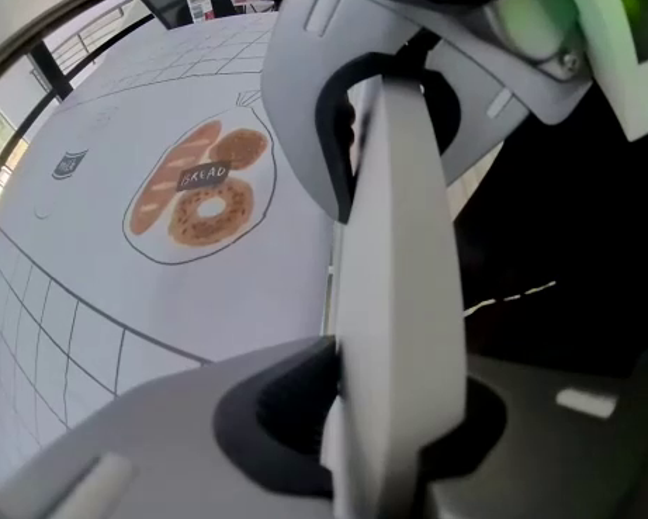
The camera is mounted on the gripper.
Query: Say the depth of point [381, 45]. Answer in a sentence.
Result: Point [381, 45] sits 0.052 m from the camera.
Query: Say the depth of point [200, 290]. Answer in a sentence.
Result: Point [200, 290] sits 0.130 m from the camera.
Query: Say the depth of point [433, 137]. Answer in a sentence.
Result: Point [433, 137] sits 0.063 m from the camera.
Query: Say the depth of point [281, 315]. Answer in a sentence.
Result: Point [281, 315] sits 0.125 m from the camera.
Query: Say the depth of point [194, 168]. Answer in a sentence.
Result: Point [194, 168] sits 0.160 m from the camera.
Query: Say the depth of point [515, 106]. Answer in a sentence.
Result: Point [515, 106] sits 0.057 m from the camera.
